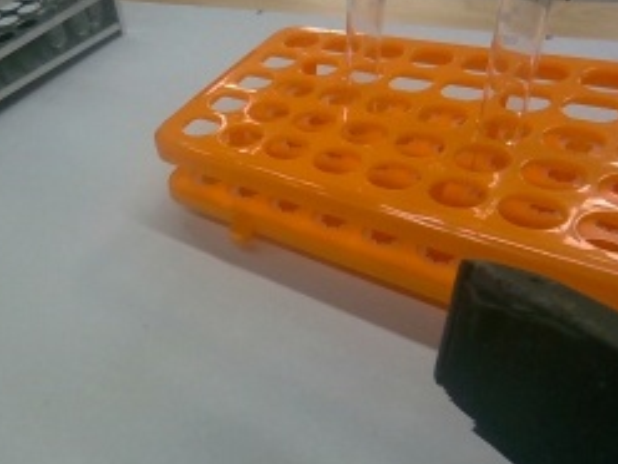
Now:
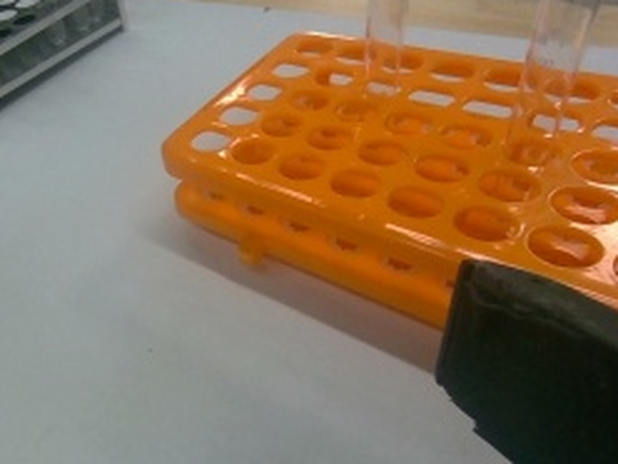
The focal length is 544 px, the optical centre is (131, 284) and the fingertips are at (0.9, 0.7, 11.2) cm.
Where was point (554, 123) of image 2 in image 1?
[522, 103]
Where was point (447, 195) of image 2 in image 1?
[423, 168]
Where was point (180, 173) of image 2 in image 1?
[174, 158]
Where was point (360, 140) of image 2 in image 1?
[342, 122]
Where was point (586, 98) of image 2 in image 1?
[555, 79]
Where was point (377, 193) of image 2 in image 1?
[359, 169]
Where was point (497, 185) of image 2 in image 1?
[473, 160]
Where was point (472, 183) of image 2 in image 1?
[447, 157]
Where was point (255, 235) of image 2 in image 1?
[245, 216]
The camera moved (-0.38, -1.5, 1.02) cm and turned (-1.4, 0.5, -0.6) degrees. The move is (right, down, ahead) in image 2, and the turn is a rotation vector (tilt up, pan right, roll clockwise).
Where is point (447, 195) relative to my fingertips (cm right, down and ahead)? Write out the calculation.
Same point in image 1: (423, 168)
Lens distortion: small
With the camera's turn undone = (423, 168) rotated by (1.4, -0.5, 0.6) degrees = (420, 158)
Parallax in y = 158 - 195 = -37 px
Pixels from centre = 158 - 284 = -126 px
Depth = (focal length × move down - pixels from centre × move ahead) / parallax = (544 × (-1.5) - (-126) × 1.02) / (-37) = (-816 - (-128.52)) / (-37) = -687.48 / (-37) = 18.6 cm
Right of the camera = (x - centre x) × depth / focal length = (447 - 131) × 18.6 / 544 = 10.8 cm
Down from the camera = (y - centre y) × depth / focal length = (195 - 284) × 18.6 / 544 = -3.0 cm
From the fingertips = (right, down, depth) - fingertips = (10.8, -3.0, 18.6) - (0.9, 0.7, 11.2) = (9.9, -3.7, 7.4) cm
If I closed now, would that point be between the fingertips? no
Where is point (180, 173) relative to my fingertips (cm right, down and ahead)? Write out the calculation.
Same point in image 1: (174, 158)
Lens distortion: small
With the camera's turn undone = (174, 158) rotated by (1.4, -0.5, 0.6) degrees = (171, 144)
Parallax in y = 144 - 173 = -29 px
Pixels from centre = 144 - 284 = -140 px
Depth = (focal length × move down - pixels from centre × move ahead) / parallax = (544 × (-1.5) - (-140) × 1.02) / (-29) = (-816 - (-142.8)) / (-29) = -673.2 / (-29) = 23.2 cm
Right of the camera = (x - centre x) × depth / focal length = (180 - 131) × 23.2 / 544 = 2.1 cm
Down from the camera = (y - centre y) × depth / focal length = (173 - 284) × 23.2 / 544 = -4.7 cm
From the fingertips = (right, down, depth) - fingertips = (2.1, -4.7, 23.2) - (0.9, 0.7, 11.2) = (1.2, -5.4, 12.0) cm
If I closed now, would that point be between the fingertips? no
